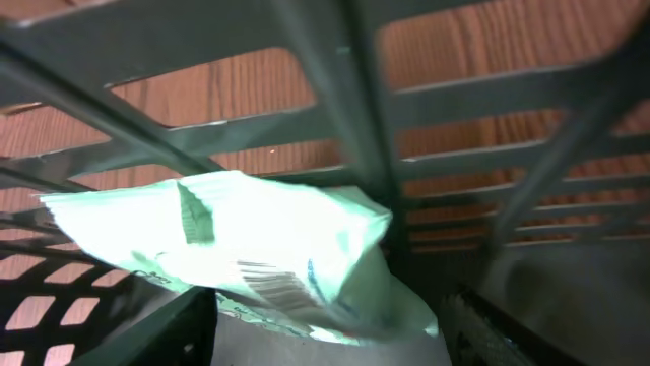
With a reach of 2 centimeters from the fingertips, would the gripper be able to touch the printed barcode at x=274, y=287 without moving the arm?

no

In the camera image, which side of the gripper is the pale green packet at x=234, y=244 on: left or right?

left

